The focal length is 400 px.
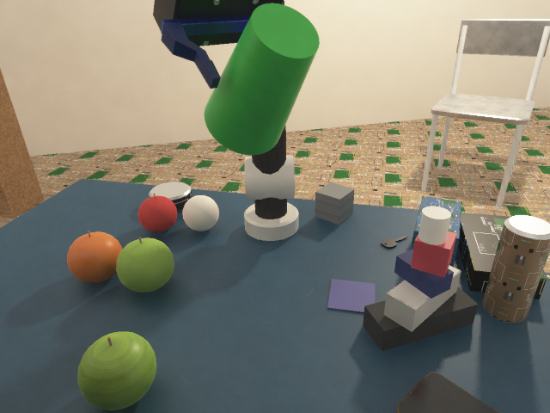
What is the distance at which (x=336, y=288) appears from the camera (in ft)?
1.913

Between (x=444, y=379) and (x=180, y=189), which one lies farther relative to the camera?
(x=180, y=189)

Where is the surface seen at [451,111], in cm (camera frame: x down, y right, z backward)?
(-47.1, 87.5, -198.8)

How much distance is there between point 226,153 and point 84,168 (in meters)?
0.956

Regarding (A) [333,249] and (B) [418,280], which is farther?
(A) [333,249]

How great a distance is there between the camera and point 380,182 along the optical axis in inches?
92.81

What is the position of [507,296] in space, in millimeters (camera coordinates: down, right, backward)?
(112, 289, -498)

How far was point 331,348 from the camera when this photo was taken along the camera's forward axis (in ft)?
1.602

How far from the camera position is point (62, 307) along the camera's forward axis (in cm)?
56.8

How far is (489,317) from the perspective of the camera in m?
0.526

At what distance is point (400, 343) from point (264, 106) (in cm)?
35.0

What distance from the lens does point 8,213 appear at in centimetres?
209.6

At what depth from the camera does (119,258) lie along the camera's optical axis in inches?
22.19

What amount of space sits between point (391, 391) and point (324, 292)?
17.2 cm

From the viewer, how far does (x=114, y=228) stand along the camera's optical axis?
0.759m

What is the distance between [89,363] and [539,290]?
565 mm

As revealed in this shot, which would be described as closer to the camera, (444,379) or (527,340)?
(444,379)
